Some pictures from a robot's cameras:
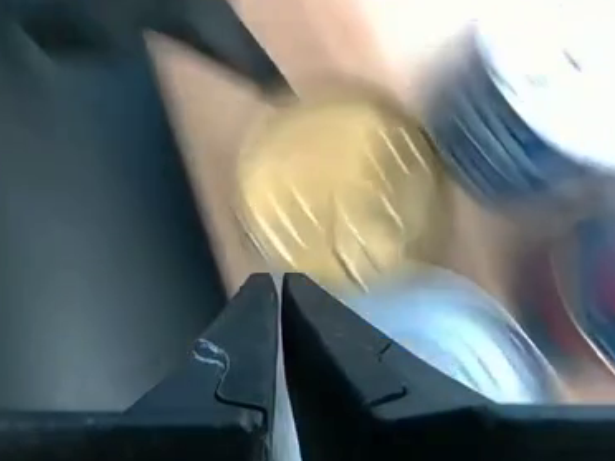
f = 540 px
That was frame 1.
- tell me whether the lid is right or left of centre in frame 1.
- Right
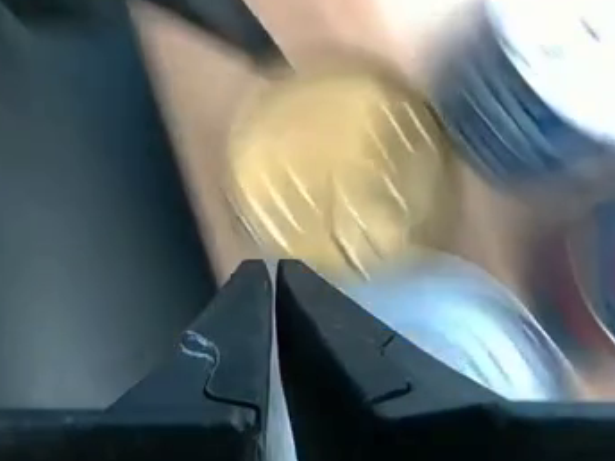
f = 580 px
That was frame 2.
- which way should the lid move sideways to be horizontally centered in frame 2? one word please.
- Left
